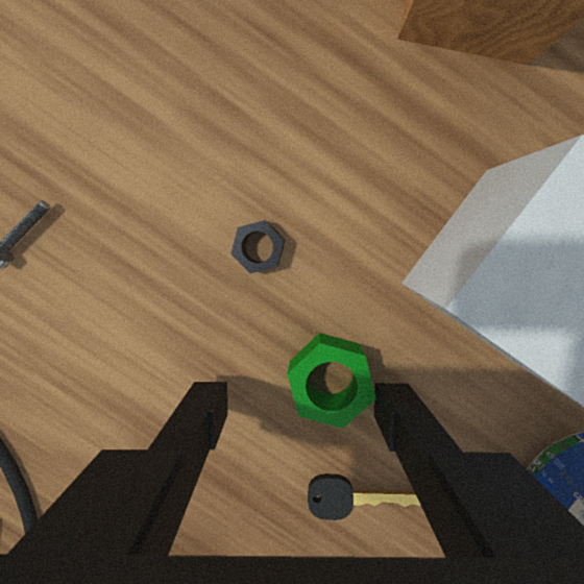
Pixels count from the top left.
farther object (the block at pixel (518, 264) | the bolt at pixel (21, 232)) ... bolt
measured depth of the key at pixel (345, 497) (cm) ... 17
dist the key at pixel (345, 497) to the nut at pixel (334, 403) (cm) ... 5
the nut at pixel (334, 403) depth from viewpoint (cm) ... 16
